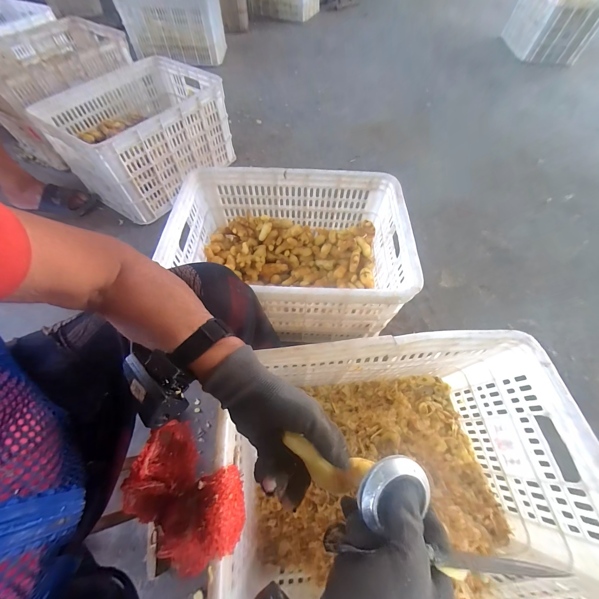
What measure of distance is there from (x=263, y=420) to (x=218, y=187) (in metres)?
0.61

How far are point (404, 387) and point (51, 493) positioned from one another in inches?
25.07

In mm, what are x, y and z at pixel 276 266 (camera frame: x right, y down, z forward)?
(-68, -97, 738)

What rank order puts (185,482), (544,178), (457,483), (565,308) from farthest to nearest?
(544,178), (565,308), (457,483), (185,482)

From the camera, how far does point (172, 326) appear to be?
9.52 inches

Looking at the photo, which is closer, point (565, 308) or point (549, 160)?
point (565, 308)

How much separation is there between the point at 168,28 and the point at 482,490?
2449 millimetres

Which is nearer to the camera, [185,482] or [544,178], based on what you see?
[185,482]

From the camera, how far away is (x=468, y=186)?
1024 millimetres

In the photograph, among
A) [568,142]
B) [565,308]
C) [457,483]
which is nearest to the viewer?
[457,483]

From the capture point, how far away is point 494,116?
1.24 meters

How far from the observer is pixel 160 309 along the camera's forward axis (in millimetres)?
243

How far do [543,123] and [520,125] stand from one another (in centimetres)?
15.6

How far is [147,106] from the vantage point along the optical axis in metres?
1.03

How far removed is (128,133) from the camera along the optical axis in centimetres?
71.7

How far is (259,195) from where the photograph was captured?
2.265 feet

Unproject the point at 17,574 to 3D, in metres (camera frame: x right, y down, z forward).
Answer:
(-0.173, 0.168, 0.155)

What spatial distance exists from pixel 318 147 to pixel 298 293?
89.8 centimetres

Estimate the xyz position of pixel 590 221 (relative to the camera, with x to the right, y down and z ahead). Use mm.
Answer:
(1126, -301, 976)

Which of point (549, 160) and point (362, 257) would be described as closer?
point (362, 257)

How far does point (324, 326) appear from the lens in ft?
2.04

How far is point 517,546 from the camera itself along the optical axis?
45.3 centimetres

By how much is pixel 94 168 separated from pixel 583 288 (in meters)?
1.60
